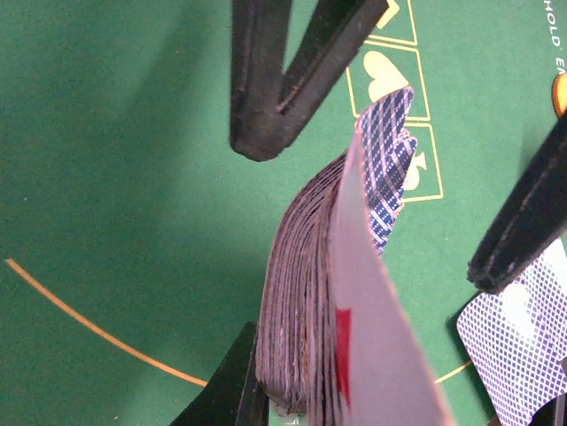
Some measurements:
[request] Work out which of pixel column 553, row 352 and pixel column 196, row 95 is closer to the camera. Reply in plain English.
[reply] Going with pixel column 196, row 95.
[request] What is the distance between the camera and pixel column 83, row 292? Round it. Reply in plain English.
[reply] Roughly 11 cm.
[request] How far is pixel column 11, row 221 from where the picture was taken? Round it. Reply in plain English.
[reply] Roughly 11 cm.
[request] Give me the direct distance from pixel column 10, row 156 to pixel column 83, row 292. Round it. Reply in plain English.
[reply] Roughly 5 cm.
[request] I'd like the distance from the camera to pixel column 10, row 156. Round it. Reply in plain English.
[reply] I'd estimate 11 cm.
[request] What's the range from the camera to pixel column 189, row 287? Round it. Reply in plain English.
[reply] Roughly 13 cm.
